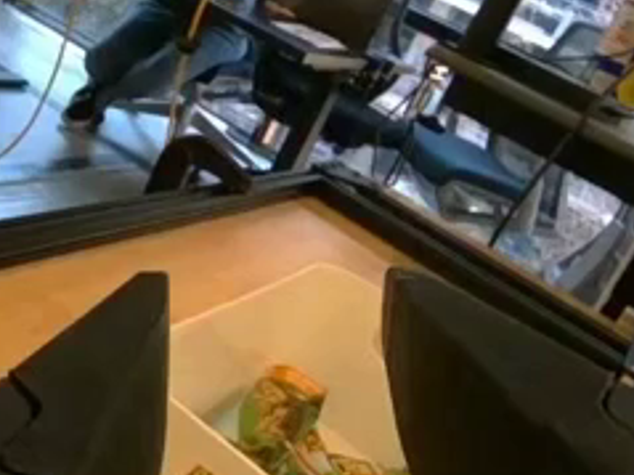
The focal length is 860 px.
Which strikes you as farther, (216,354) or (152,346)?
(216,354)

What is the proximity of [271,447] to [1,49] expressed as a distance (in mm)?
3238

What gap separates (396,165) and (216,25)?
0.761 meters

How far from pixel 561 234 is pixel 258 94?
99.3 cm

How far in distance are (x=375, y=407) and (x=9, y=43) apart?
323.1cm

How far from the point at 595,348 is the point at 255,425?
18.96 inches

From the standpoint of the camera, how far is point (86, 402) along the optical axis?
69 millimetres

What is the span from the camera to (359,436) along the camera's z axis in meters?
0.469

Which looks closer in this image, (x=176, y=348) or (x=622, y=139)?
(x=176, y=348)

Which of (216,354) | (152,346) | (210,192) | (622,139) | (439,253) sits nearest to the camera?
(152,346)

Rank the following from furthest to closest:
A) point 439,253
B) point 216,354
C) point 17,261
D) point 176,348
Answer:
point 439,253 > point 17,261 > point 216,354 > point 176,348

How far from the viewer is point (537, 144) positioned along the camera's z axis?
3.735 ft

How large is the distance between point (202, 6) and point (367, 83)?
1.774 ft

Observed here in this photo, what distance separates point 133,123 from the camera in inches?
127.43

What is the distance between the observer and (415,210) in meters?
0.903

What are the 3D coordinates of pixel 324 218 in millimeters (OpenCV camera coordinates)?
(4, -18, 812)

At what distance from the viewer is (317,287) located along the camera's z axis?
17.93 inches

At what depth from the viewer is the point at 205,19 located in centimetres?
226.8

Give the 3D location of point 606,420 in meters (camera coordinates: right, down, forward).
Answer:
(0.021, 0.014, 0.071)

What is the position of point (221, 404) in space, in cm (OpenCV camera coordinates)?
(-4.8, 8.1, 42.6)

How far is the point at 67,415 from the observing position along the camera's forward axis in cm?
6.7

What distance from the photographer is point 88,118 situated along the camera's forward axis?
3009 mm

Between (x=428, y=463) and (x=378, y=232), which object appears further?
(x=378, y=232)
